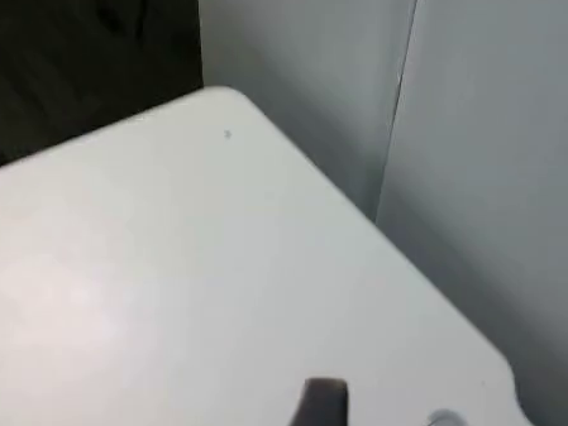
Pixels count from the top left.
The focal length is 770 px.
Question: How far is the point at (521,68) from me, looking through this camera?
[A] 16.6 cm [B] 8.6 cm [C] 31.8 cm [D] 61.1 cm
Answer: [D] 61.1 cm

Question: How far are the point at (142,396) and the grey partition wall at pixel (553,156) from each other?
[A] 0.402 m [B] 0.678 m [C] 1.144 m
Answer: [A] 0.402 m

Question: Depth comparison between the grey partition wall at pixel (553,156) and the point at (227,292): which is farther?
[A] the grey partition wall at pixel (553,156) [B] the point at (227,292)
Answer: [B] the point at (227,292)

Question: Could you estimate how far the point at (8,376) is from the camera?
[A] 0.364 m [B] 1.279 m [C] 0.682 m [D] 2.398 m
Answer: [C] 0.682 m

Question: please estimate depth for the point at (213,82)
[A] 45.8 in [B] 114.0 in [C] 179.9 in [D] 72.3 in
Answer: [A] 45.8 in

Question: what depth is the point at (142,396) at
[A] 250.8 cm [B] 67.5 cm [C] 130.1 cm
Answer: [B] 67.5 cm

